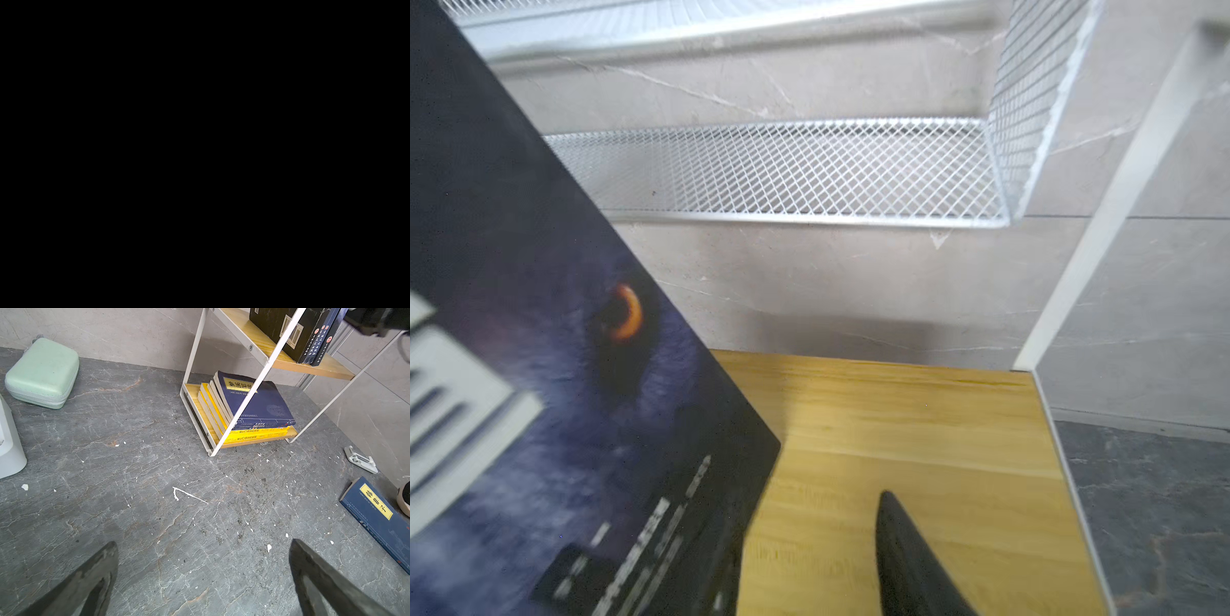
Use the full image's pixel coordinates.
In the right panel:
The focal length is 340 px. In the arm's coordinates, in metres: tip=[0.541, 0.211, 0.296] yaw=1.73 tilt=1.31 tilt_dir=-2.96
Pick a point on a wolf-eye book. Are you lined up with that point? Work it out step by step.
Wolf-eye book: pixel (523, 346)
Going straight down, the gripper lands at: (819, 578)
Gap right in the image ≈ -0.070 m
Gap up in the image ≈ 0.025 m
Image right, in the arm's axes = (cos(yaw), sin(yaw)) = (cos(1.73), sin(1.73)) = (-0.159, 0.987)
Image up, in the arm's axes = (-sin(yaw), cos(yaw)) = (-0.987, -0.159)
Move = gap right · image right + gap up · image up = -0.070 · (-0.159, 0.987) + 0.025 · (-0.987, -0.159) = (-0.014, -0.073) m
New position = tip + move = (0.541, 0.211) + (-0.014, -0.073) = (0.527, 0.138) m
Distance to move = √((-0.014)² + (-0.073)²) = 0.074 m
Lined up (within 0.02 m)? 0.074 ≥ 0.02, so no
